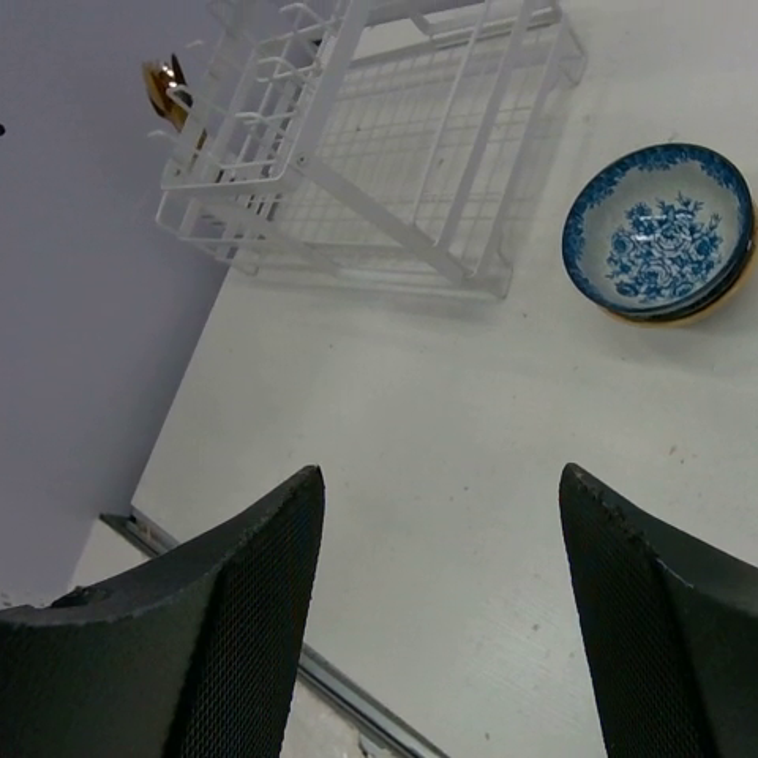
Question: Distance from the end of the fingers to the metal strip at (378, 722), please. Give it in inches.
Answer: 16.9 inches

Question: How deep is the blue bowl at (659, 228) relative to the fingertips, in the gripper's pointing direction (inches)?
Answer: 11.3 inches

Question: Is the blue bowl positioned to the left or right of the gripper in this frame?
Answer: right

